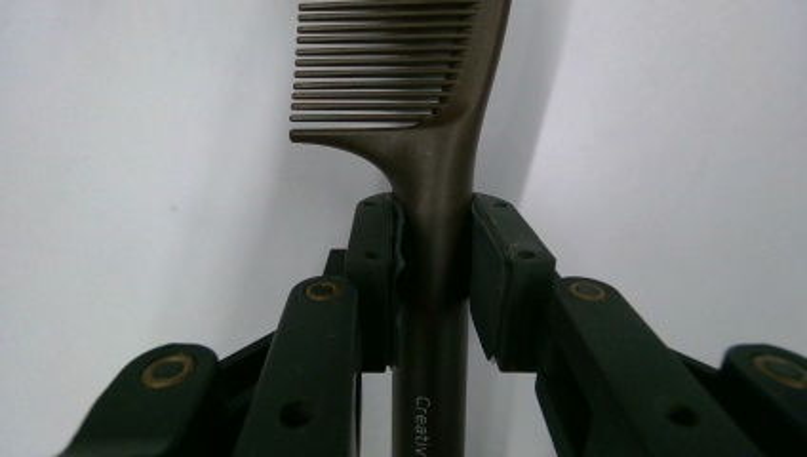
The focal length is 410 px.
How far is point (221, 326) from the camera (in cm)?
14.2
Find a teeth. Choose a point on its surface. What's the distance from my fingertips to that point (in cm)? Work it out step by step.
Where the fingertips would meet: at (440, 236), depth ≈ 11.2 cm
Teeth: at (381, 65), depth ≈ 10.0 cm
Ahead = object depth − fingertip depth = 10.0 − 11.2 = -1.2 cm
Right of the fingertips ≈ -1.5 cm
Down from the fingertips ≈ -4.1 cm
Distance = √(ahead² + right² + down²) = √((-1.2)² + (-1.5)² + (-4.1)²) = 4.5 cm
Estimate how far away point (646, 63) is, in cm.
13.3
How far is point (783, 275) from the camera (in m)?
0.126
